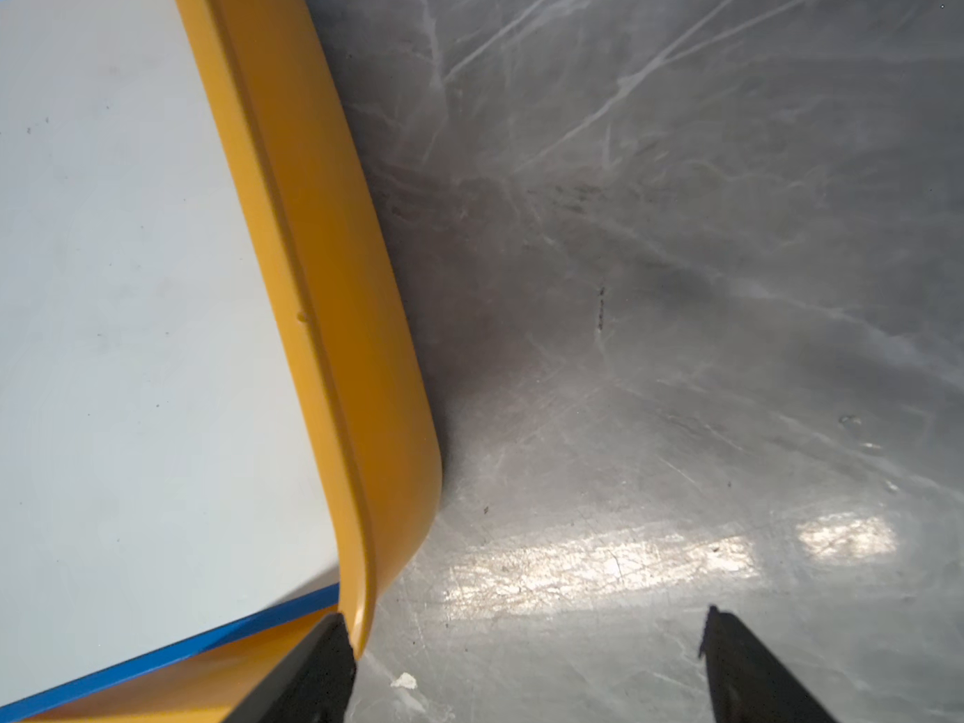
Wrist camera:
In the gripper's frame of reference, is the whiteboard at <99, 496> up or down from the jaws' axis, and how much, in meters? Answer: 0.021 m down
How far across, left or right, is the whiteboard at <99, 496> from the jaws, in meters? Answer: 0.152 m left
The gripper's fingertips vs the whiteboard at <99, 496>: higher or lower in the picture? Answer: Lower
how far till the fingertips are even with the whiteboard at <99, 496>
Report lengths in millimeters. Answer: Roughly 65 mm
